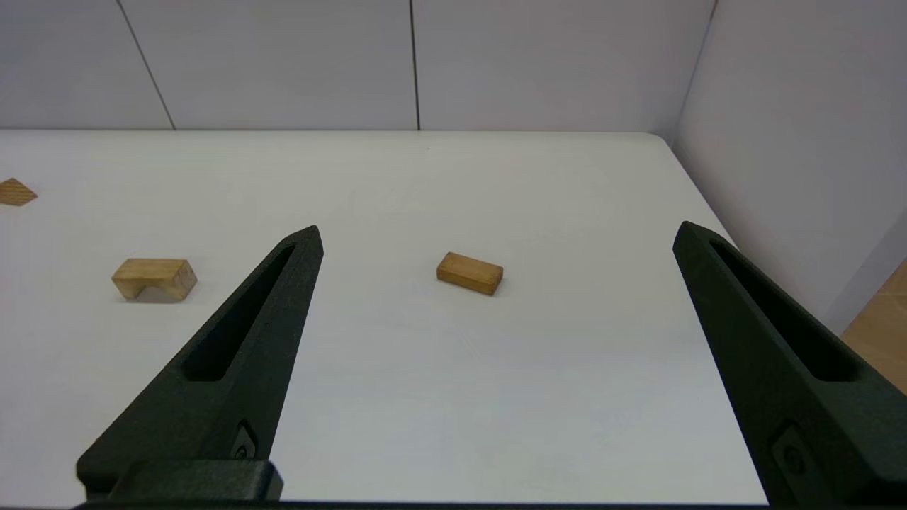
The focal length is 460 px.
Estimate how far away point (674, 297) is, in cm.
42.7
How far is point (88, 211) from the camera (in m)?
0.560
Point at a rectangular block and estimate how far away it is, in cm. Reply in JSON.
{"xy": [470, 272], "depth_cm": 43.8}
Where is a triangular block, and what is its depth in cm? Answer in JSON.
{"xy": [15, 192], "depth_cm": 58.2}
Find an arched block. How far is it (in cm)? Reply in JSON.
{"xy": [154, 278], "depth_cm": 41.5}
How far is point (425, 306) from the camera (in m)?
0.424
